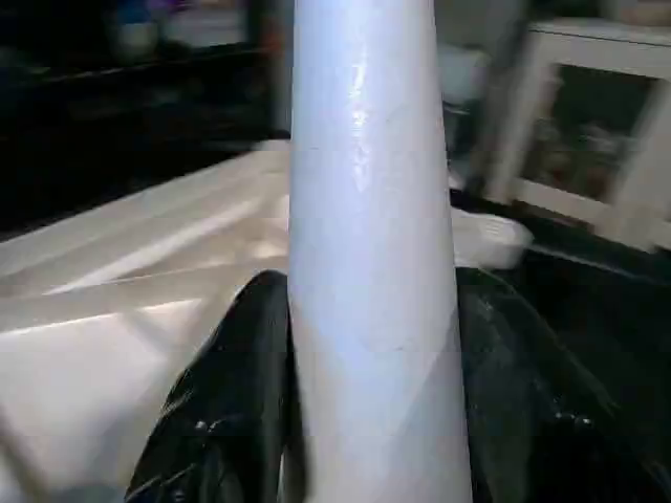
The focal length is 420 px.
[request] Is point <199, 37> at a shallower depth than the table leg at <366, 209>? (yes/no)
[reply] No
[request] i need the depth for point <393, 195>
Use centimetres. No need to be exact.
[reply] The camera is separated from point <393, 195> by 9 centimetres.
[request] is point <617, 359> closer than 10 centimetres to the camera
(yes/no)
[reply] No
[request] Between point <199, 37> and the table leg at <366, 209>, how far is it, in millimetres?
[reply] The real-world distance between the table leg at <366, 209> and point <199, 37> is approximately 1431 millimetres.
